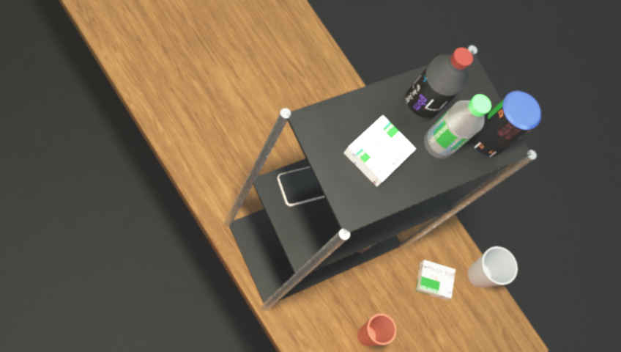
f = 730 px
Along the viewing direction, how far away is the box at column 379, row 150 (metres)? Looks like 1.15 meters.
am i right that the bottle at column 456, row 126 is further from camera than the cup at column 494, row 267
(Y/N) N
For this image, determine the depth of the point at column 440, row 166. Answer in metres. That's 1.20 meters.
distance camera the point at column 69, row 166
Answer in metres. About 2.32 meters.
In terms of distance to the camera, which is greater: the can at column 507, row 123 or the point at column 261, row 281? The point at column 261, row 281 is the more distant one.
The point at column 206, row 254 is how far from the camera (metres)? Depth: 2.33 meters.
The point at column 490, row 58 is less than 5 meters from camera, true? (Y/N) Y
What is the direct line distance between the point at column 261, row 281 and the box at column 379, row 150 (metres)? 0.64 meters
